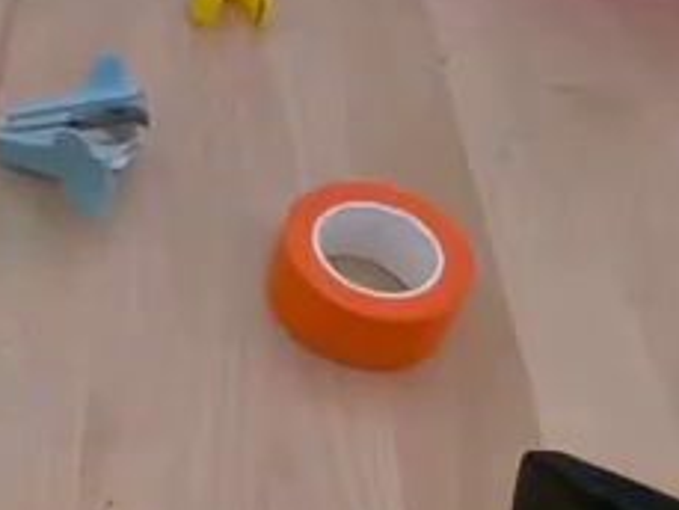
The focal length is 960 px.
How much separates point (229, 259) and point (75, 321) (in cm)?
6.1

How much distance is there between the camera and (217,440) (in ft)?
0.910

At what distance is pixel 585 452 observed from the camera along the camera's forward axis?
0.313 metres

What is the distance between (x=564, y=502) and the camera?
3.99 inches

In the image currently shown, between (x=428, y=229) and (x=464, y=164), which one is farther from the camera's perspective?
(x=464, y=164)

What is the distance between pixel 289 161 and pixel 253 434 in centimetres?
12.7

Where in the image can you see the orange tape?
[372, 274]

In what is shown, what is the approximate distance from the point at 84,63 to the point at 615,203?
0.216 meters

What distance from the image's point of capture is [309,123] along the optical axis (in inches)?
15.56

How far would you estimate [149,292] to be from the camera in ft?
1.016

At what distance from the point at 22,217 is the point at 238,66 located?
0.130 metres

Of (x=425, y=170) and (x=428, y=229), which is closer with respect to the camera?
(x=428, y=229)

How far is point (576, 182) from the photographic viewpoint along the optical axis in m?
0.411

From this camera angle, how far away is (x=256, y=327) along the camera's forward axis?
31.2 cm

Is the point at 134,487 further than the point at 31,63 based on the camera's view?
No

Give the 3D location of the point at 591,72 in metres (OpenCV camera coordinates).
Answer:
(0.108, -0.080, 0.472)

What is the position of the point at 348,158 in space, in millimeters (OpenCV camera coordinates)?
(1, -37, 384)

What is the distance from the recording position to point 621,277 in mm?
377
